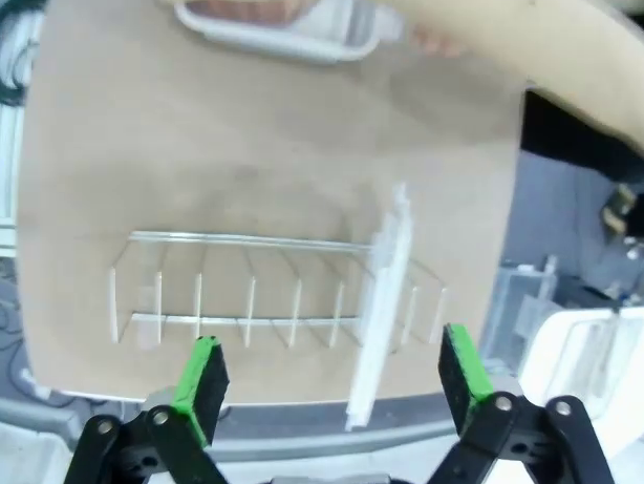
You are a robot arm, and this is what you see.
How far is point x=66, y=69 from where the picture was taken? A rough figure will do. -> Approx. 29 centimetres
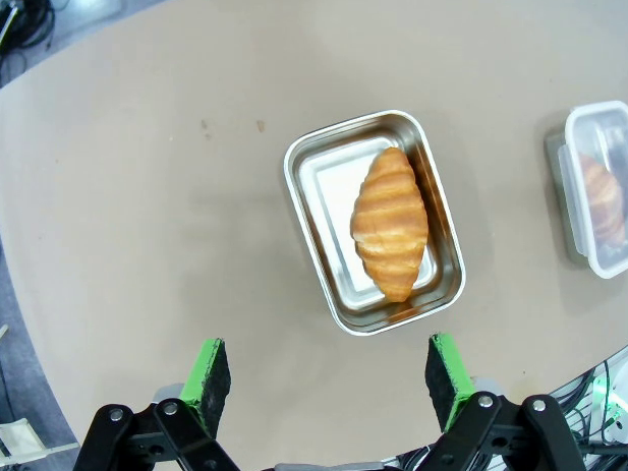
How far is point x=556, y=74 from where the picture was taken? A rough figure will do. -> Approx. 35 centimetres
